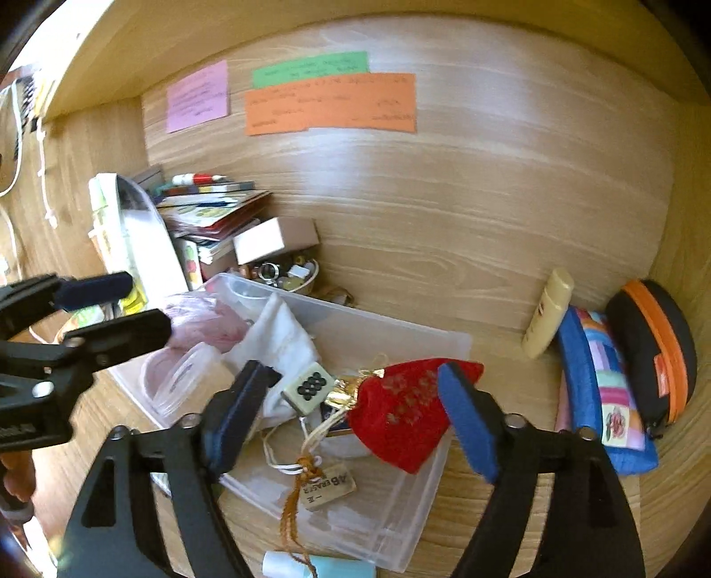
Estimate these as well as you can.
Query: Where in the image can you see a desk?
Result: 489,249
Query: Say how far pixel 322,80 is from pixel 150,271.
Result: 324 millimetres
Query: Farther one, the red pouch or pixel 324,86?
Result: pixel 324,86
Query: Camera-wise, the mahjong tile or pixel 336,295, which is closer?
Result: the mahjong tile
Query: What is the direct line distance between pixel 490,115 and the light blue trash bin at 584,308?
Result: light blue trash bin not visible
